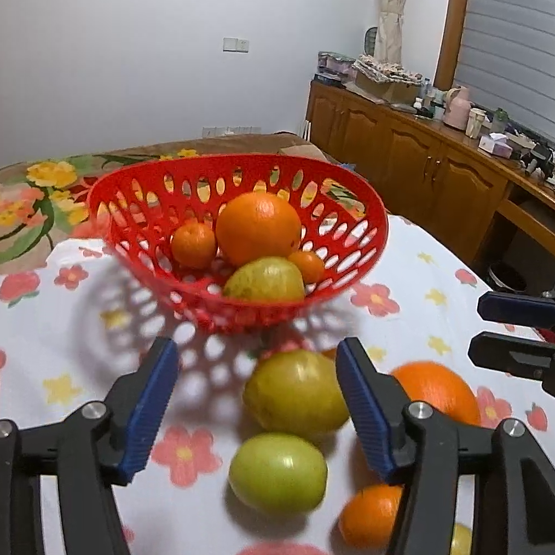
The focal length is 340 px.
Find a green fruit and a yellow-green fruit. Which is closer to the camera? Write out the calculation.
Green fruit: at (277, 472), depth ≈ 14.6 cm
Yellow-green fruit: at (271, 279), depth ≈ 25.4 cm
Compare the depths: 14.6 < 25.4
Closer: green fruit
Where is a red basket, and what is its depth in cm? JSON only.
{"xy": [138, 206], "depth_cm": 30.5}
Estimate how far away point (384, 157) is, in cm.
170.7
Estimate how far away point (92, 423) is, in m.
0.067
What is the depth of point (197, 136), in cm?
209.6
